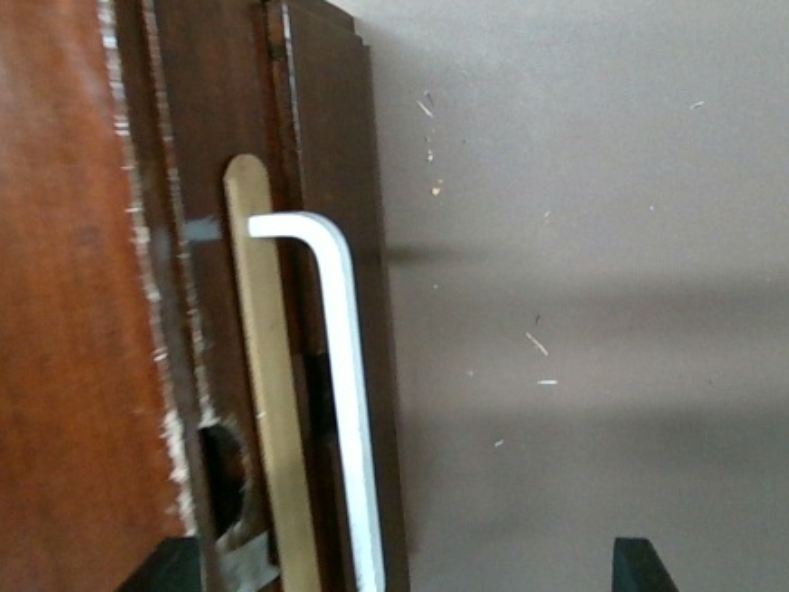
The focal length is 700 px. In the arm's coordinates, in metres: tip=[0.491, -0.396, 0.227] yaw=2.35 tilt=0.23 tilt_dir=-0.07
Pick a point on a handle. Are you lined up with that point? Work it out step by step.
Handle: pixel (344, 444)
Going straight down, the gripper lands at: (507, 301)
Gap right in the picture ≈ -0.042 m
Gap up in the picture ≈ -0.011 m
Picture right, in the arm's axes = (cos(yaw), sin(yaw)) = (cos(2.35), sin(2.35)) = (-0.703, 0.711)
Picture up, in the arm's axes = (-sin(yaw), cos(yaw)) = (-0.711, -0.703)
Move = gap right · picture right + gap up · picture up = -0.042 · (-0.703, 0.711) + (-0.011) · (-0.711, -0.703) = (0.037, -0.022) m
New position = tip + move = (0.491, -0.396) + (0.037, -0.022) = (0.528, -0.418) m
Length of the move = √(0.037² + (-0.022)²) = 0.043 m
Lined up (within 0.02 m)? 0.043 ≥ 0.02, so no
